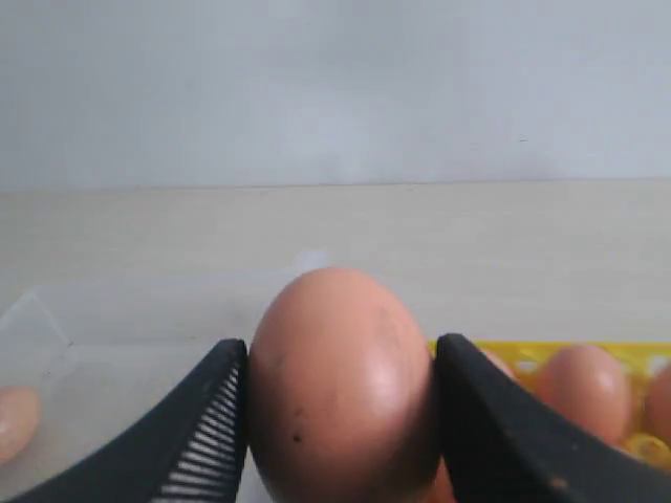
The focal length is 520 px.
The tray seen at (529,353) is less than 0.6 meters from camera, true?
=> Yep
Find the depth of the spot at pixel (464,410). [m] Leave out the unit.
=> 0.095
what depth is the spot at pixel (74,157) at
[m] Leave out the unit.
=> 0.639
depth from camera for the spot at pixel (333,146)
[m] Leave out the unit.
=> 0.526
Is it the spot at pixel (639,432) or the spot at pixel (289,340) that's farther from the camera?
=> spot at pixel (639,432)
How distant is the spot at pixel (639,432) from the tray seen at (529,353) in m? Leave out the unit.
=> 0.062
